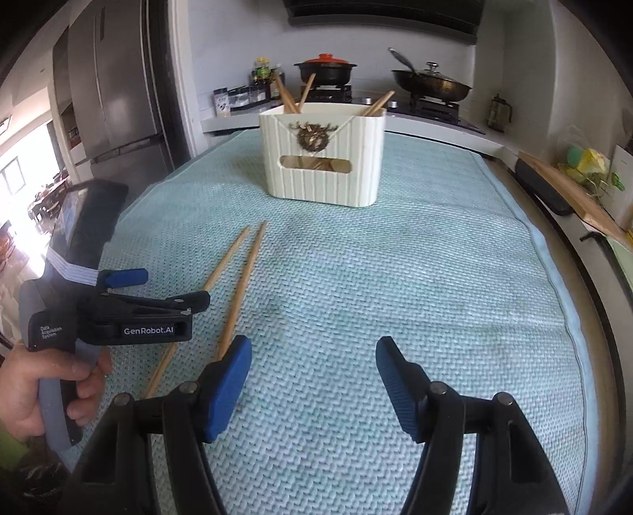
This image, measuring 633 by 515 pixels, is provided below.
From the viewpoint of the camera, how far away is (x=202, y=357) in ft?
0.57

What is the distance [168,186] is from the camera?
0.41 m

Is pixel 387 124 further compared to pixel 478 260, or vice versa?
pixel 387 124

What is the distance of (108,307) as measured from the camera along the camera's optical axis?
113 mm

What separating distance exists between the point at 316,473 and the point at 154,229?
0.37m

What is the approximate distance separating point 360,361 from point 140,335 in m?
0.15

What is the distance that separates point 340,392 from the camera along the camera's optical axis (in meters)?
0.16

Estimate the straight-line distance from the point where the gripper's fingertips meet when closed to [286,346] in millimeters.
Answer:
59

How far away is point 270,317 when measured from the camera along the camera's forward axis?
19.9 centimetres

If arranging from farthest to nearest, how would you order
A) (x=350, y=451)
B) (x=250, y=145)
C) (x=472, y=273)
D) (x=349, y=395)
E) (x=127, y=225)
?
(x=250, y=145), (x=127, y=225), (x=472, y=273), (x=349, y=395), (x=350, y=451)

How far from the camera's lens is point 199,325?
0.642ft

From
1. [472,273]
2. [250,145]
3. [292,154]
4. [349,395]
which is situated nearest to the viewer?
[349,395]

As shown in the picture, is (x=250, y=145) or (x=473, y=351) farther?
(x=250, y=145)

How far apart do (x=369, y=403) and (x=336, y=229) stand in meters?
0.19

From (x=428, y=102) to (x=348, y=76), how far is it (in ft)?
1.08

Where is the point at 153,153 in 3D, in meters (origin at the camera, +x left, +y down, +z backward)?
(0.674, -0.510, -0.774)

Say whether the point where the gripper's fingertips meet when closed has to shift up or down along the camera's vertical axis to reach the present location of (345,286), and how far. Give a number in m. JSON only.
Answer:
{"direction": "up", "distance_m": 0.025}

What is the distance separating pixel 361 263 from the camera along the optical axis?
24.1cm

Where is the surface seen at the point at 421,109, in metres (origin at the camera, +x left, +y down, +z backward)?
(-0.405, -0.609, -0.686)

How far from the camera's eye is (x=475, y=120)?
83.8 centimetres

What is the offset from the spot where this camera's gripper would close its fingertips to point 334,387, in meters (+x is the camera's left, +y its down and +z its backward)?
(-0.014, 0.044, -0.030)

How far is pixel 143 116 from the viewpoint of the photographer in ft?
2.13

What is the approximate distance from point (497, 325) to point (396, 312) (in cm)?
10.9

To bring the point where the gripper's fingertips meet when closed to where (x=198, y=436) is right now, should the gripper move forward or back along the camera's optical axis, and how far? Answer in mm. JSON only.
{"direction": "back", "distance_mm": 75}

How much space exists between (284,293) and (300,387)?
0.09 meters

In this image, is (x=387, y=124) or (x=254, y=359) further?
(x=387, y=124)

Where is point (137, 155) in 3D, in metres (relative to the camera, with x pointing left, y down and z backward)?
(0.799, -0.542, -0.796)
